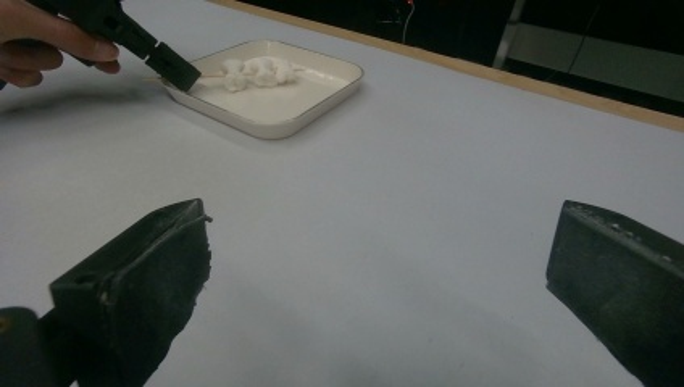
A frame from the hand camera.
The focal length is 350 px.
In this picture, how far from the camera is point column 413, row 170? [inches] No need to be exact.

around 10 in

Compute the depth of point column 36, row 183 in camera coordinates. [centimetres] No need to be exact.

around 23 cm

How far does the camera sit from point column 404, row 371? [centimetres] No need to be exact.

around 15 cm

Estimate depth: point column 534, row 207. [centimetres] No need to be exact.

around 24 cm

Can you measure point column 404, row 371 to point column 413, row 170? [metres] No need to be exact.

around 0.15 m

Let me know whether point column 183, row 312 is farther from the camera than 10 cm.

no

